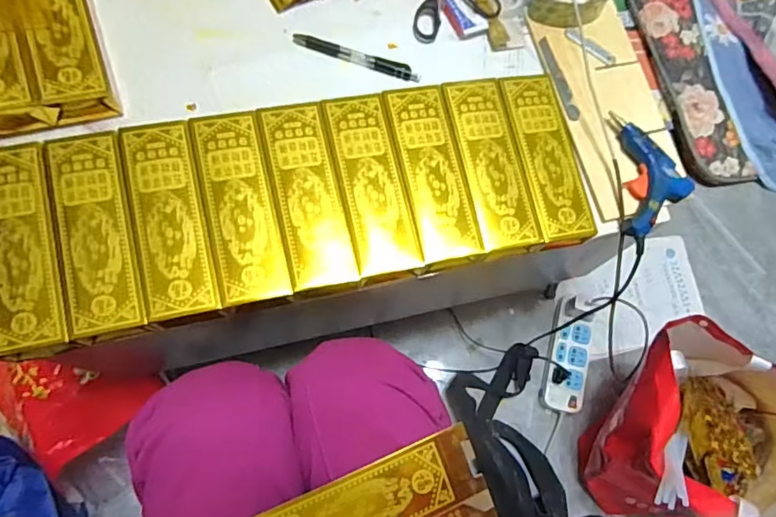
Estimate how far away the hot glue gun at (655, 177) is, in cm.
61.1
